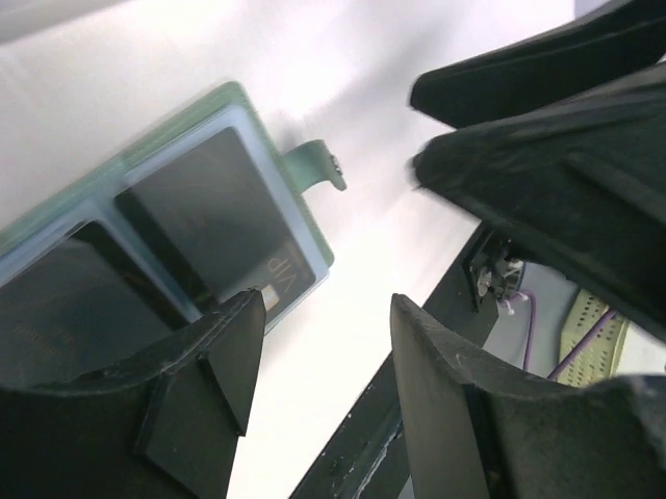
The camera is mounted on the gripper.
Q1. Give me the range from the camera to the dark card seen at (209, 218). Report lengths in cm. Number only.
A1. 17.0

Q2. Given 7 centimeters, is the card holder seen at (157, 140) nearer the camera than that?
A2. No

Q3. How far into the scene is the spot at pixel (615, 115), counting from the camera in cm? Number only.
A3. 8.6

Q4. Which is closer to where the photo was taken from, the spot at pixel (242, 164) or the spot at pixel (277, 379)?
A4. spot at pixel (242, 164)

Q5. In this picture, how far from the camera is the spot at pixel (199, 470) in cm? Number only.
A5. 8.5

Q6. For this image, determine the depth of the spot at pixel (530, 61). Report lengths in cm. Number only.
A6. 15.3

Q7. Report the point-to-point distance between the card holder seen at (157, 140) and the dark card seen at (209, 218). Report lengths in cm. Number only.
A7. 3.6

